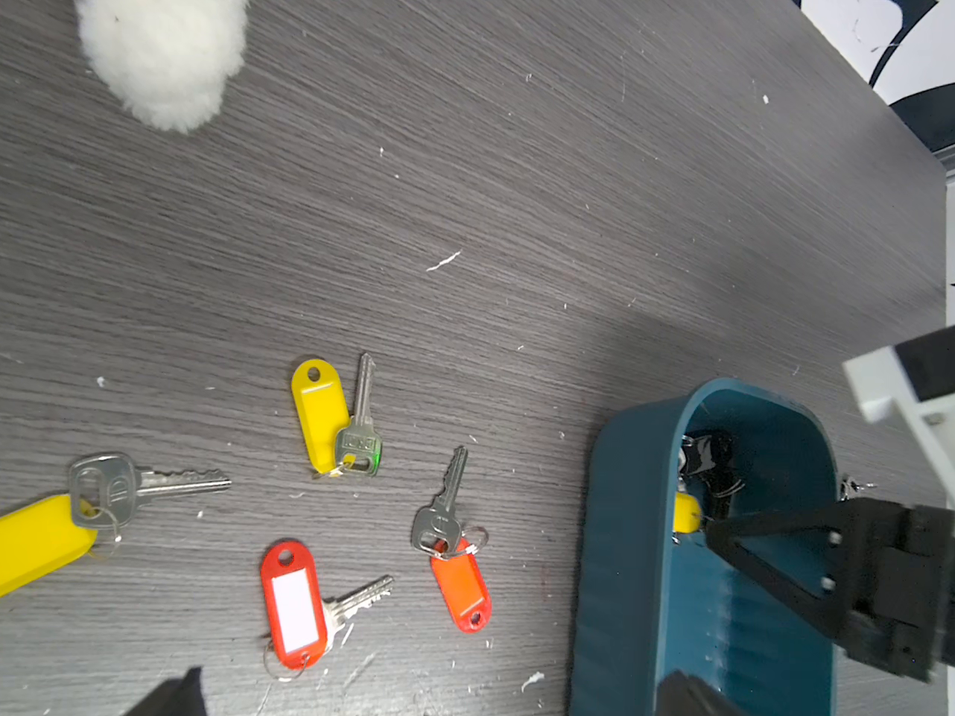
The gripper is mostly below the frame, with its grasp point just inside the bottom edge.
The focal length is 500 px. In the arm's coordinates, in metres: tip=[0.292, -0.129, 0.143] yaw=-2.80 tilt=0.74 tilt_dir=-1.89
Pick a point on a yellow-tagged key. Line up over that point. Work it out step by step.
Yellow-tagged key: at (28, 543)
Going straight down, the gripper lands at: (268, 588)
Error right in the picture ≈ -0.079 m
Error up in the picture ≈ 0.022 m
Picture right, in the arm's axes = (cos(yaw), sin(yaw)) = (cos(-2.80), sin(-2.80)) = (-0.942, -0.335)
Picture up, in the arm's axes = (-sin(yaw), cos(yaw)) = (0.335, -0.942)
Move = error right * picture right + error up * picture up = -0.079 * (-0.942, -0.335) + 0.022 * (0.335, -0.942) = (0.082, 0.006) m
Target = tip + move = (0.292, -0.129) + (0.082, 0.006) = (0.374, -0.123) m
Distance to move = sqrt(0.082^2 + 0.006^2) = 0.082 m
Already lined up (within 0.02 m)? 0.082 >= 0.02, so no
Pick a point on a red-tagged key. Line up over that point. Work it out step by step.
Red-tagged key: at (460, 577)
Going straight down, the gripper lands at: (268, 588)
Error right in the picture ≈ 0.094 m
Error up in the picture ≈ -0.004 m
Picture right, in the arm's axes = (cos(yaw), sin(yaw)) = (cos(-2.80), sin(-2.80)) = (-0.942, -0.335)
Picture up, in the arm's axes = (-sin(yaw), cos(yaw)) = (0.335, -0.942)
Move = error right * picture right + error up * picture up = 0.094 * (-0.942, -0.335) + (-0.004) * (0.335, -0.942) = (-0.090, -0.028) m
Target = tip + move = (0.292, -0.129) + (-0.090, -0.028) = (0.202, -0.157) m
Distance to move = sqrt((-0.090)^2 + (-0.028)^2) = 0.094 m
Already lined up (within 0.02 m)? 0.094 >= 0.02, so no
